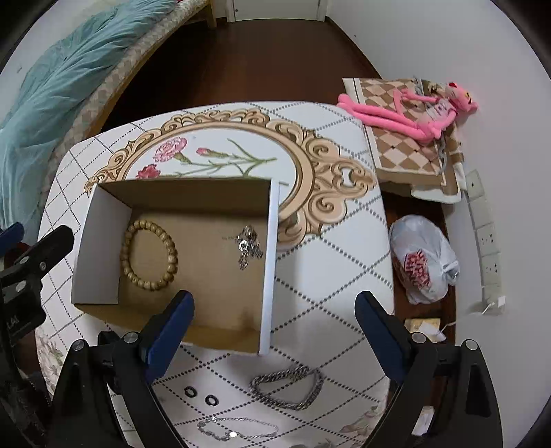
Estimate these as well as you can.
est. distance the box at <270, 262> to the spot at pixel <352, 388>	16.8 cm.
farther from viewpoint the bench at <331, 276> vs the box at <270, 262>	The bench.
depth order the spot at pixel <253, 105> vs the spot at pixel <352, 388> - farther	The spot at pixel <253, 105>.
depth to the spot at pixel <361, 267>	20.0 cm.
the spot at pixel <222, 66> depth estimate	95.4 cm.
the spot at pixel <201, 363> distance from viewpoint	17.4 cm.
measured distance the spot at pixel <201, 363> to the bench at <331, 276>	15.5 cm.
